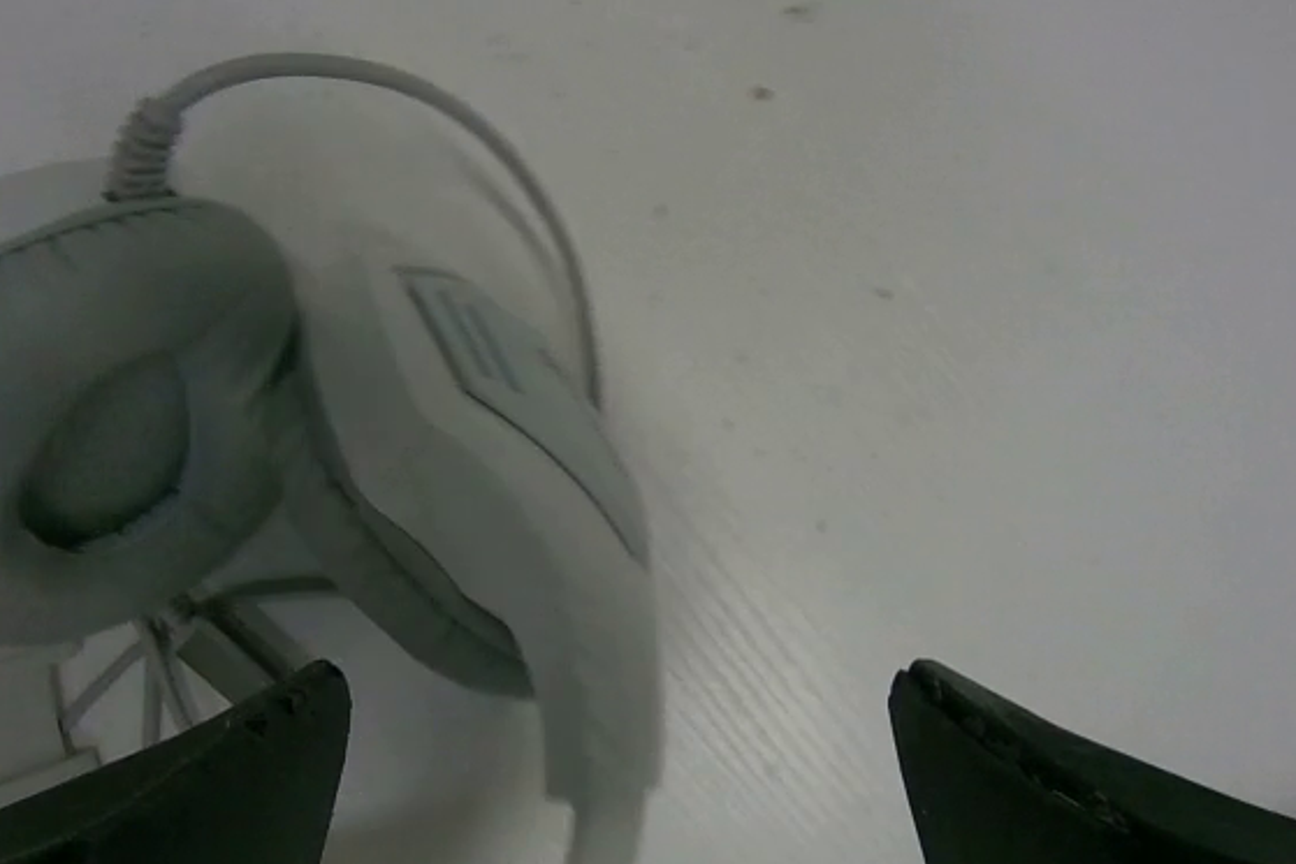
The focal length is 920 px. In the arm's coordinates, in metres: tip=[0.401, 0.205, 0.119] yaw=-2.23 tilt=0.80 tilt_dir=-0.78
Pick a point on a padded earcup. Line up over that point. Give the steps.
Padded earcup: pixel (75, 469)
Spot straight below the gripper: (598, 647)
Error right in the picture ~ -0.109 m
Error up in the picture ~ 0.037 m
Picture right, in the arm's axes = (cos(yaw), sin(yaw)) = (cos(-2.23), sin(-2.23)) = (-0.612, -0.790)
Picture up, in the arm's axes = (-sin(yaw), cos(yaw)) = (0.790, -0.612)
Move = error right * picture right + error up * picture up = -0.109 * (-0.612, -0.790) + 0.037 * (0.790, -0.612) = (0.096, 0.063) m
Target = tip + move = (0.401, 0.205) + (0.096, 0.063) = (0.497, 0.268) m
Length of the move = sqrt(0.096**2 + 0.063**2) = 0.115 m
Lined up before the move (within 0.02 m)? 0.115 >= 0.02, so no
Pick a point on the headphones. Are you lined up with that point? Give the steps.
Headphones: pixel (112, 376)
Spot straight below the gripper: (598, 647)
Error right in the picture ~ -0.092 m
Error up in the picture ~ 0.054 m
Picture right, in the arm's axes = (cos(yaw), sin(yaw)) = (cos(-2.23), sin(-2.23)) = (-0.612, -0.790)
Picture up, in the arm's axes = (-sin(yaw), cos(yaw)) = (0.790, -0.612)
Move = error right * picture right + error up * picture up = -0.092 * (-0.612, -0.790) + 0.054 * (0.790, -0.612) = (0.099, 0.040) m
Target = tip + move = (0.401, 0.205) + (0.099, 0.040) = (0.500, 0.245) m
Length of the move = sqrt(0.099**2 + 0.040**2) = 0.107 m
Lined up (within 0.02 m)? 0.107 >= 0.02, so no
